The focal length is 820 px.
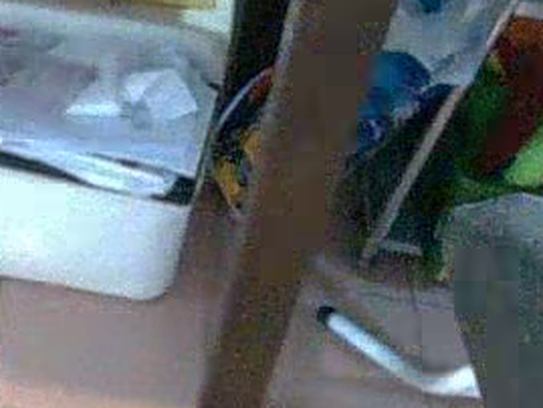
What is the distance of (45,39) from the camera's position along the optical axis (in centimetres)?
98.4

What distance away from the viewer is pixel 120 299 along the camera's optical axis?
3.395 feet

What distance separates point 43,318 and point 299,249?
0.43m

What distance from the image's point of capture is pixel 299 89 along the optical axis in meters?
0.59

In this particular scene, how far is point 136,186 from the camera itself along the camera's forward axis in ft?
2.88

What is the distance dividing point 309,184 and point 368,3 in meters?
0.17

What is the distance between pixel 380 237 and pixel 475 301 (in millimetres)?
1043

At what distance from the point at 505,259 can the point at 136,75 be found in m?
0.88

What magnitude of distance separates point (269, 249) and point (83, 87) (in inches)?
13.71

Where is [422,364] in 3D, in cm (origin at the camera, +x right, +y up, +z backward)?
(18.3, -19.8, -107.2)

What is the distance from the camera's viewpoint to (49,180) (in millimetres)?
888

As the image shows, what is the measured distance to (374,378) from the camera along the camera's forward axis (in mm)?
1034

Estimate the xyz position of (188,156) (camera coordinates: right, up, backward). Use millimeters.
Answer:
(-90, 52, -895)

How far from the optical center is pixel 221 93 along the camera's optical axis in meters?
1.06

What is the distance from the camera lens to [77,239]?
96.0 centimetres

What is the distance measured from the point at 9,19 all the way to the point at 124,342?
0.43m

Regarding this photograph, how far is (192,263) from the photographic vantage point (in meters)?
1.10

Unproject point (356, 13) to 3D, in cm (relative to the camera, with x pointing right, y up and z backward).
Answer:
(5.4, 12.3, -54.3)
